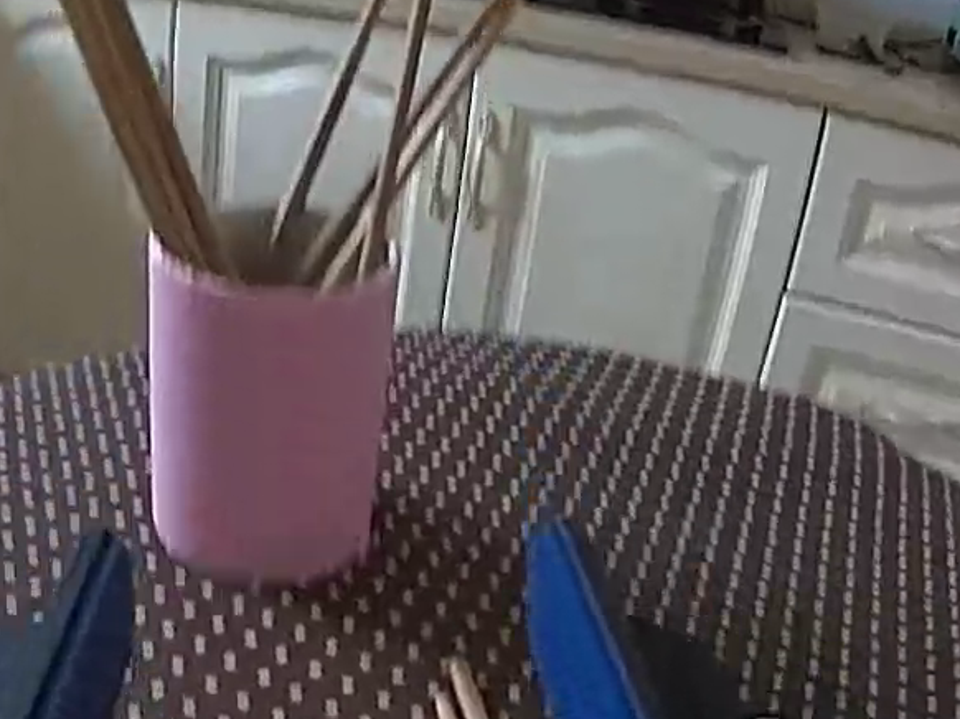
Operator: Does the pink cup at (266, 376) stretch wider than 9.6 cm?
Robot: no
